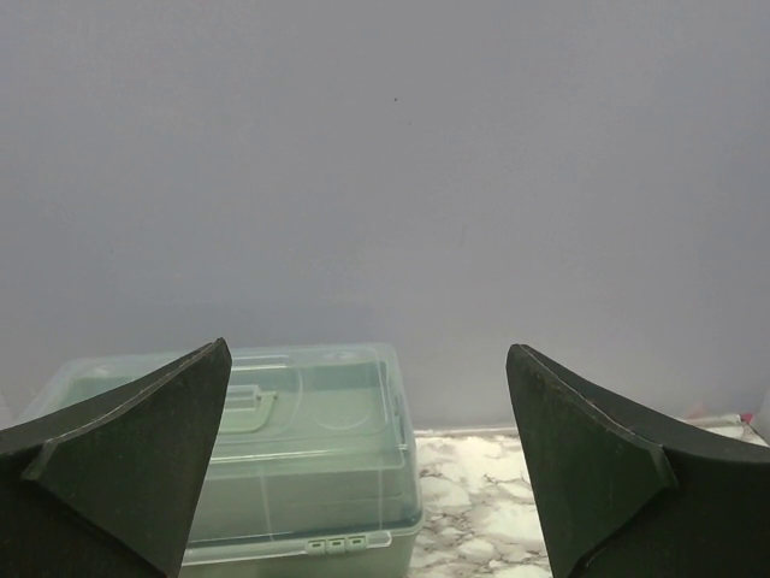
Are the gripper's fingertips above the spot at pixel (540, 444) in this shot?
yes
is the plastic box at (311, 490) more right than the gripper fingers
no
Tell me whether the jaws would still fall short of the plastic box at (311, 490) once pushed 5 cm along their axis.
yes
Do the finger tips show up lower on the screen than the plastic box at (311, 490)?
no
